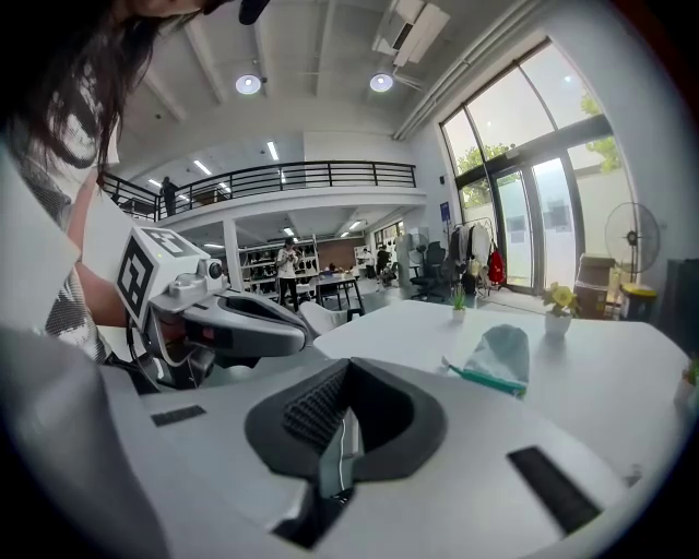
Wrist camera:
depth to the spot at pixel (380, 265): 18.5 ft.
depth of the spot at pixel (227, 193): 11.2 ft.
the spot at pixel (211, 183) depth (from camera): 10.8 ft.
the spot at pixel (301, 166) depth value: 12.2 ft.
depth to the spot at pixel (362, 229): 20.0 ft.
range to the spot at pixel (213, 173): 10.7 ft.
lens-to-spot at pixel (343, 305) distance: 11.5 ft.
